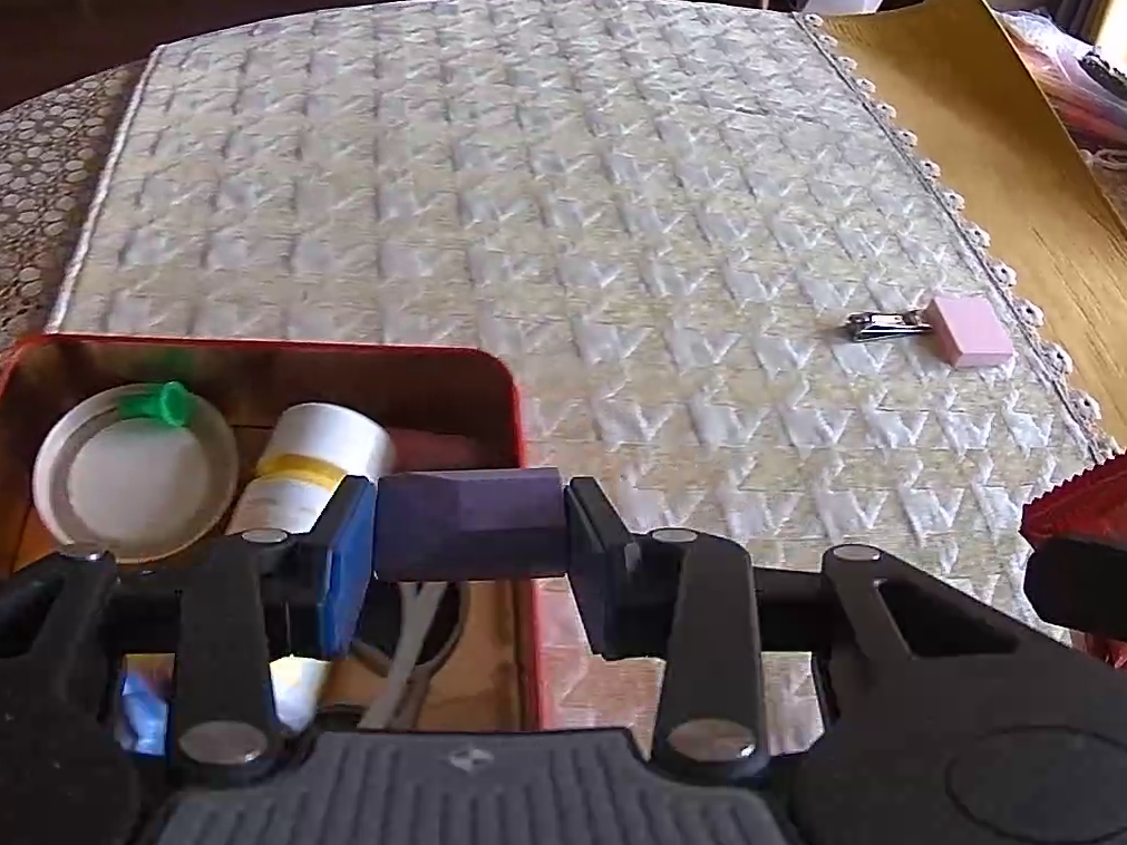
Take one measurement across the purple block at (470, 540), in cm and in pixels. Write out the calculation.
True size ≈ 1.9 cm
Edges: (468, 472), (472, 581)
Size in pixels = √((472 − 468)² + (581 − 472)²) = 109 px
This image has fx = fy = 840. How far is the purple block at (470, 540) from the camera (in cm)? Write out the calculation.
Distance = focal length × true size ÷ size in pixels = 840 × 1.9 ÷ 109 = 14.6 cm
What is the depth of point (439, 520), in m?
0.14
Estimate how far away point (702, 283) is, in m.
0.41
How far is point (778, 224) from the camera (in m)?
0.45
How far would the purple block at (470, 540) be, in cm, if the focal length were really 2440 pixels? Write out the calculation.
Distance = focal length × true size ÷ size in pixels = 2440 × 1.9 ÷ 109 = 42.5 cm
